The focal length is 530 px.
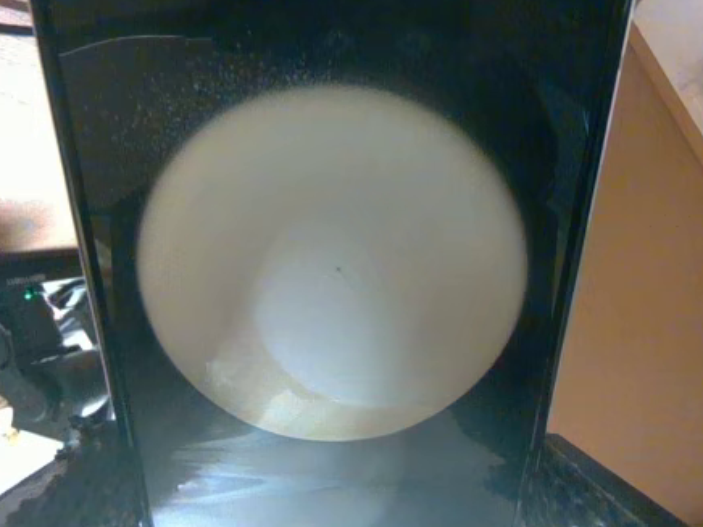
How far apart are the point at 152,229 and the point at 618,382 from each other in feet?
3.06

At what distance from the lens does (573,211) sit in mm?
77

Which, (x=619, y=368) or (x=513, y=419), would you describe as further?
(x=619, y=368)

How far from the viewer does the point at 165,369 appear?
0.264 feet

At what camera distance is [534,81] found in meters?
0.07

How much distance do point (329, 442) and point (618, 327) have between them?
89.1cm

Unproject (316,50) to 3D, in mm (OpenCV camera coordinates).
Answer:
(-5, -28, 68)

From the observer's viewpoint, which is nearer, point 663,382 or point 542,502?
point 542,502

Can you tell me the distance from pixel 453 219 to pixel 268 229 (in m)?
0.03

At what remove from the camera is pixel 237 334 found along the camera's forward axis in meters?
0.08

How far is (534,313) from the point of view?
0.08m

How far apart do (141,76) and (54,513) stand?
0.06 metres

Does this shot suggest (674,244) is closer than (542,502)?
No

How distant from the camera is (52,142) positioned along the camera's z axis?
332mm

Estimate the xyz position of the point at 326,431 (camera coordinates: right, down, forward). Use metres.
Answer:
(-0.004, 0.027, 0.083)

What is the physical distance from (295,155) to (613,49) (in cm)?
4.4

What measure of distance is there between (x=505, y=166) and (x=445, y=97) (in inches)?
0.51

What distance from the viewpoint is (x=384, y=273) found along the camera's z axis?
0.08 metres

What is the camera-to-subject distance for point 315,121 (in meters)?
0.07

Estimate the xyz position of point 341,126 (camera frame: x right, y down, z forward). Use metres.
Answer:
(-0.001, -0.018, 0.071)

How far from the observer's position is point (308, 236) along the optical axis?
7.4 cm
